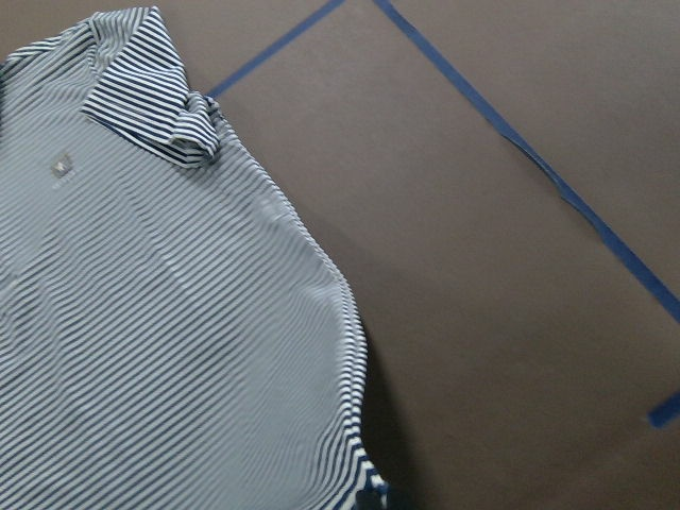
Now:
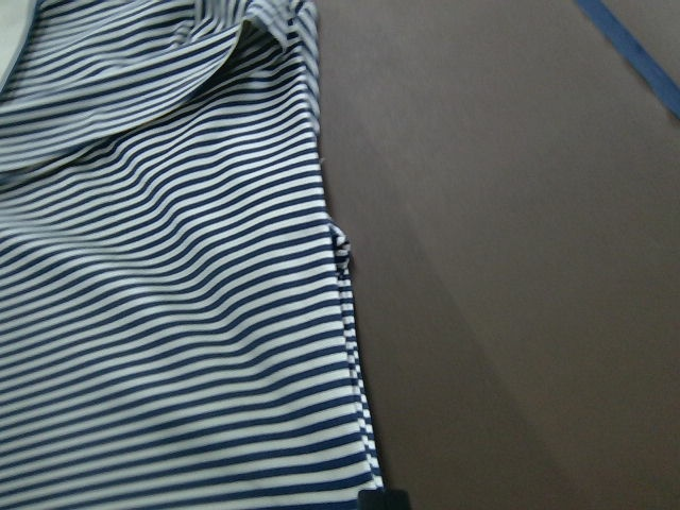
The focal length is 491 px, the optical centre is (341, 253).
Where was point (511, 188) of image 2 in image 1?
[404, 175]
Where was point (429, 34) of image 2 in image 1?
[348, 88]
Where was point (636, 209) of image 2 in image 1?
[474, 179]
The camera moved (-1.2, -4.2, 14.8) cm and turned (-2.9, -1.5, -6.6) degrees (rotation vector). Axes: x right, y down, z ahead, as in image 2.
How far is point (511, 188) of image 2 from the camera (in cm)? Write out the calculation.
In image 1: (404, 175)
Lens distortion: small
With the camera's turn undone = (404, 175) rotated by (2.9, 1.5, 6.6) degrees = (428, 158)
Shift in x = 428 − 511 = -83 px
Pixels from centre = 428 − 341 = 87 px
Depth = (focal length × move right − pixels from centre × move ahead) ÷ shift = (491 × (-1.2) − 87 × 14.8) ÷ (-83) = (-589.2 − 1287.6) ÷ (-83) = -1876.8 ÷ (-83) = 22.6 cm
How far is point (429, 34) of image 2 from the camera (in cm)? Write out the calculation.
In image 1: (348, 88)
Lens distortion: small
With the camera's turn undone = (348, 88) rotated by (2.9, 1.5, 6.6) degrees = (382, 62)
Shift in x = 382 − 429 = -47 px
Pixels from centre = 382 − 341 = 41 px
Depth = (focal length × move right − pixels from centre × move ahead) ÷ shift = (491 × (-1.2) − 41 × 14.8) ÷ (-47) = (-589.2 − 606.8) ÷ (-47) = -1196 ÷ (-47) = 25.4 cm
